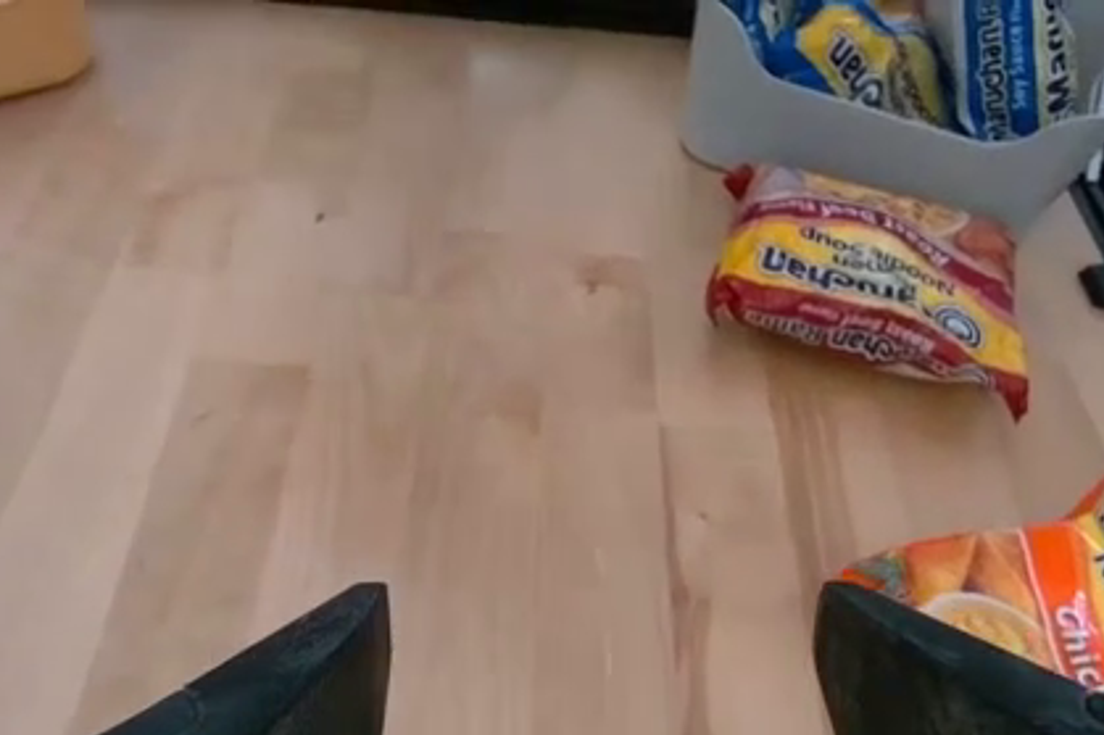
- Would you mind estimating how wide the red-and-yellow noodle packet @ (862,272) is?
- 12.2 cm
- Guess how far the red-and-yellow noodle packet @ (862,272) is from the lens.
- 34.3 cm
